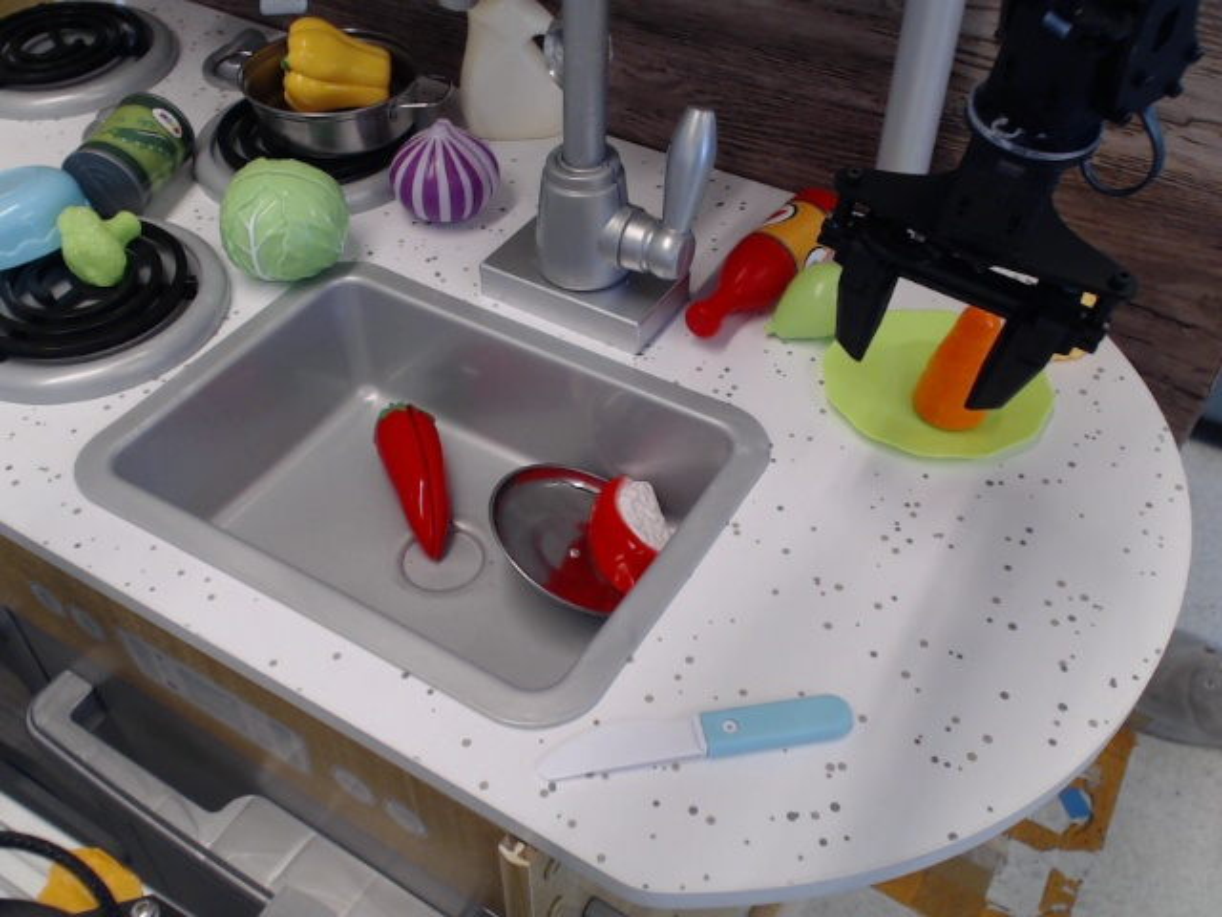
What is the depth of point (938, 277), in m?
0.397
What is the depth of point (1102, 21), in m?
0.315
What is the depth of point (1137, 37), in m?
0.300
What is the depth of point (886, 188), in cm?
38.8
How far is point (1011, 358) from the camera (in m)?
0.394
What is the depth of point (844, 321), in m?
0.418
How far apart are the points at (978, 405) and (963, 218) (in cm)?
7.8
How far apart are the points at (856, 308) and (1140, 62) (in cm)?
12.6
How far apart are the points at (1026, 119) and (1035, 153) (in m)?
0.011
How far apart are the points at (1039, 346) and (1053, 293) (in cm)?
1.8
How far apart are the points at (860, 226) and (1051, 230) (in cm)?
6.2
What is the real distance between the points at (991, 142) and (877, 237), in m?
0.061
